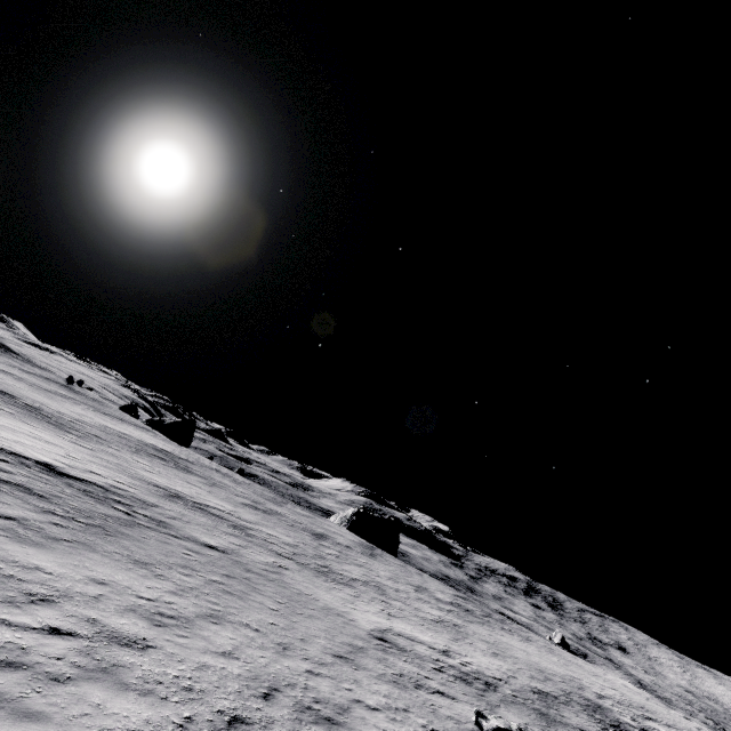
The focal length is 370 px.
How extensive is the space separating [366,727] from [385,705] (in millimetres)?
1789

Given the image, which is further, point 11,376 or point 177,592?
point 11,376

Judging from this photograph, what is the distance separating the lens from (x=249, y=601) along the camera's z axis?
11.9 m

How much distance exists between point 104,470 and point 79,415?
2619cm

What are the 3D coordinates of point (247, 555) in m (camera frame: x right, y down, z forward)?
(-5.70, 9.17, 17.62)

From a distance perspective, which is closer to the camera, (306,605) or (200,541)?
(306,605)

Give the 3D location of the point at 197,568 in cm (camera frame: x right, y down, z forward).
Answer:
(-580, 698, 1258)

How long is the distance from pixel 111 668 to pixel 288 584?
11546 millimetres

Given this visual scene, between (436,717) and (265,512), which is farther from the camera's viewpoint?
(265,512)

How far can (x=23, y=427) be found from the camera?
22344mm

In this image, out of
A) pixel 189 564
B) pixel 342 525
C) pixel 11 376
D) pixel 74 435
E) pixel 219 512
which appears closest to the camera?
pixel 189 564

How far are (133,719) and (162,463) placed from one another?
119 feet

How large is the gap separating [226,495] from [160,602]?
30.1m

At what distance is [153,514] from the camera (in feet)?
55.0

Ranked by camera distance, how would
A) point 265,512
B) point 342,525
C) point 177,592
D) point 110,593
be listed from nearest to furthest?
point 110,593 → point 177,592 → point 265,512 → point 342,525

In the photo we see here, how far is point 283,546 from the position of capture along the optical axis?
2455 centimetres

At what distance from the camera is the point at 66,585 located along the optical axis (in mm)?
7605

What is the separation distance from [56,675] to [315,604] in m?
11.7

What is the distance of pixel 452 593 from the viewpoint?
44094 millimetres

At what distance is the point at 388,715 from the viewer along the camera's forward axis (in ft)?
28.6

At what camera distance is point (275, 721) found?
645 cm

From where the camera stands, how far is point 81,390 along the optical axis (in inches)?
2835

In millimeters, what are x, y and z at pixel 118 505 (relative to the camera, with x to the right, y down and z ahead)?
(-10471, 5925, 15477)
